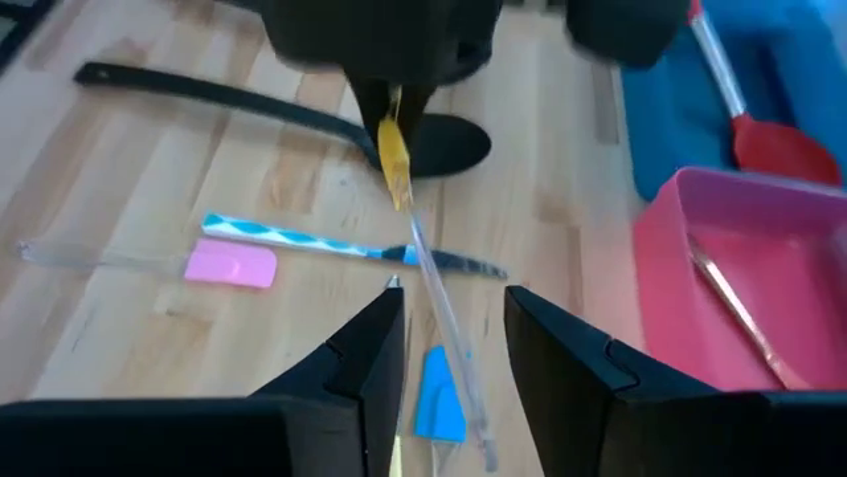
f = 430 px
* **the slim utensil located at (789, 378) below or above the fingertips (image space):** below
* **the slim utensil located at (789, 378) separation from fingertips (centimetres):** 34.7
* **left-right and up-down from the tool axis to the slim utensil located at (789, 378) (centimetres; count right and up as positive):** (26.3, -15.5)
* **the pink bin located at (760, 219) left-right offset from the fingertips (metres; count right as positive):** 0.274
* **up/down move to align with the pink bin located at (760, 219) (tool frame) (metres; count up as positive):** -0.057
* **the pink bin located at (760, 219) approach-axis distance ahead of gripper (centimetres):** 24.5
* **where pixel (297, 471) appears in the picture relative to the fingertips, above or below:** below
